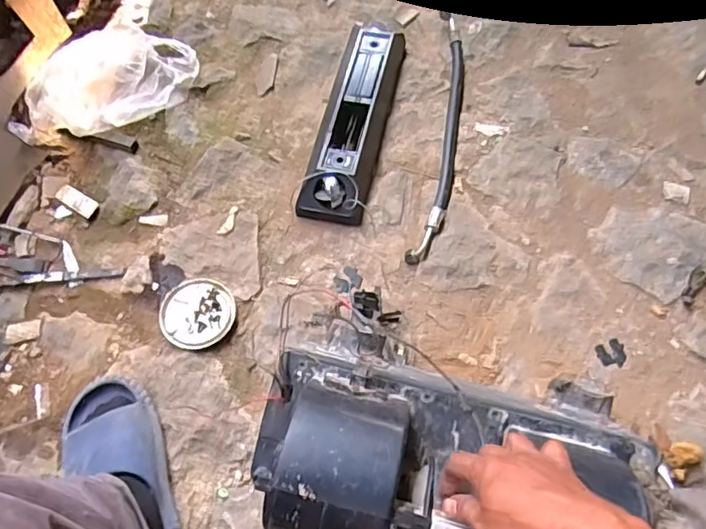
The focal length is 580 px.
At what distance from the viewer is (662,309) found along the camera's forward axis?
825 mm

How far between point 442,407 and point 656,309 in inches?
16.44

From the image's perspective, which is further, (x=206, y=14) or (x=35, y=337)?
(x=206, y=14)

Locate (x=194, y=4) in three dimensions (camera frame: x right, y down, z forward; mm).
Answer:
(-302, -496, 1104)

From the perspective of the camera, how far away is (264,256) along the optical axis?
2.867 feet

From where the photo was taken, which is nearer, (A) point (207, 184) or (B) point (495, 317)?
(B) point (495, 317)

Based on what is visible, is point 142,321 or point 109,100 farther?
point 109,100

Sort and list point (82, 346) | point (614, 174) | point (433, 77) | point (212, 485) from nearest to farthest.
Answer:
point (212, 485)
point (82, 346)
point (614, 174)
point (433, 77)

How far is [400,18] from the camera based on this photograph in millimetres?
1081

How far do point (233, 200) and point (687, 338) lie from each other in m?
0.696

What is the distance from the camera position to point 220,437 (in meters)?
0.749

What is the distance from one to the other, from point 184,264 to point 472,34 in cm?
65.1

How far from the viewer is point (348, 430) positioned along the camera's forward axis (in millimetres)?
503

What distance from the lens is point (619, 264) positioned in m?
0.855

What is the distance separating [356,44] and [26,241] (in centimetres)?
61.8

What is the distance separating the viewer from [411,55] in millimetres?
1033

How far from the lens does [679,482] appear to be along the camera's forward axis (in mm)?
723

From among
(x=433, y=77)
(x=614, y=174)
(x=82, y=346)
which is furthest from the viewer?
(x=433, y=77)

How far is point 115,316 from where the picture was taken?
84.4cm

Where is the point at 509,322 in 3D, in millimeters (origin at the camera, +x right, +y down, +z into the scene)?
(224, 84, 830)

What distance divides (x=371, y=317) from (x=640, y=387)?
1.238 feet

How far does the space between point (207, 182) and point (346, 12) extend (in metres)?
0.431

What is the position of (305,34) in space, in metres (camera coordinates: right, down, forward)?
(-0.086, -0.420, 1.055)
